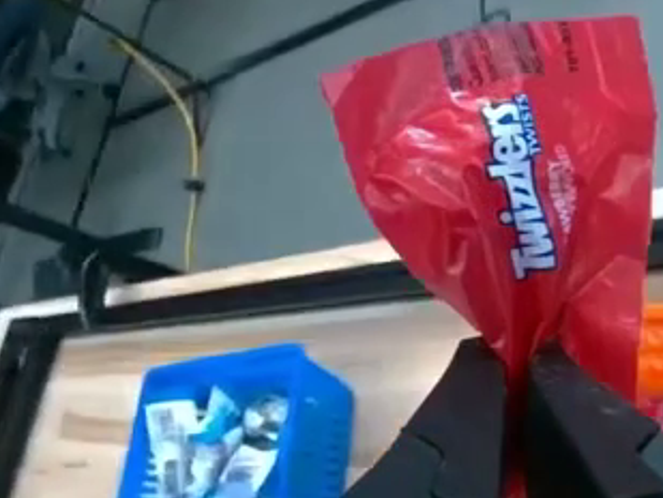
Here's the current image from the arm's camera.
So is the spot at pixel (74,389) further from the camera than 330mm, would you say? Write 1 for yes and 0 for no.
1
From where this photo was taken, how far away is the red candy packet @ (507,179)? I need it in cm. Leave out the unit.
10.0
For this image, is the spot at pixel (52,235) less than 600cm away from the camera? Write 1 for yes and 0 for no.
1
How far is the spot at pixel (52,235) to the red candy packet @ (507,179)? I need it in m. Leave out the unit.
2.891
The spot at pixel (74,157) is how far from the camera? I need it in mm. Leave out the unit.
3461
